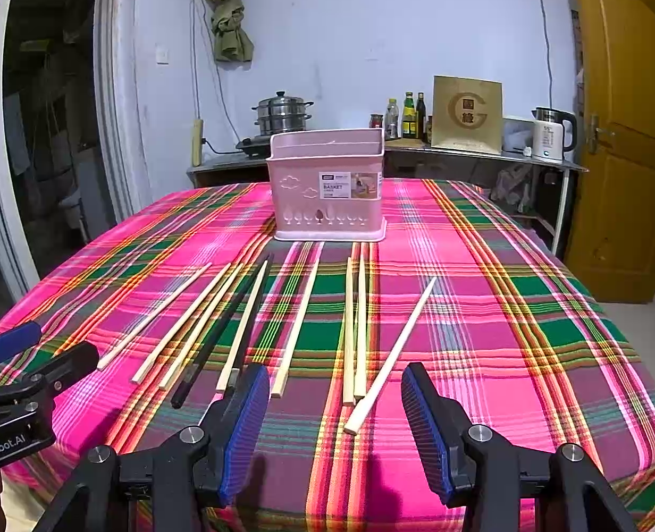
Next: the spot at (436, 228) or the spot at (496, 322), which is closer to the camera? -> the spot at (496, 322)
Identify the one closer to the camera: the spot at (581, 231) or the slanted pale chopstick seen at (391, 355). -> the slanted pale chopstick seen at (391, 355)
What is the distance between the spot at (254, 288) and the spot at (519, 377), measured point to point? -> 25.1 centimeters
